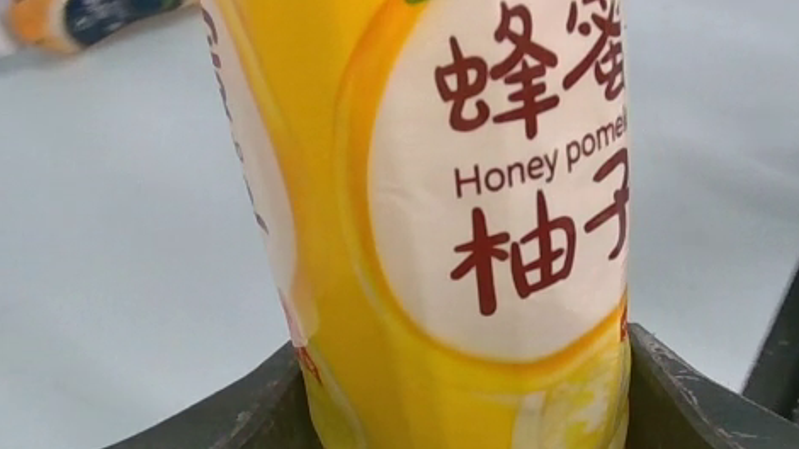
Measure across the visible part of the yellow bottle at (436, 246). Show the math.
Physical size ~ 5.1 cm
Edge pixels: (271, 261), (626, 230)
Size in pixels = sqrt((626 - 271)**2 + (261 - 230)**2) = 356 px
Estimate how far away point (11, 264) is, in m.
0.504
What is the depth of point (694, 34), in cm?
53.6
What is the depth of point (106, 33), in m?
0.577
